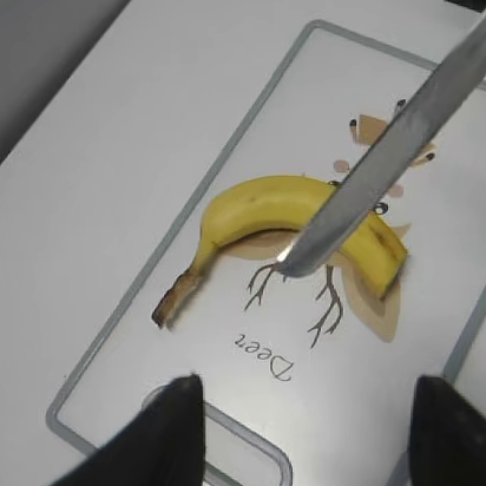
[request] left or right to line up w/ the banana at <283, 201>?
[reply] left
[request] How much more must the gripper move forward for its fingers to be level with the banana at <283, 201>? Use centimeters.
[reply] 27.3
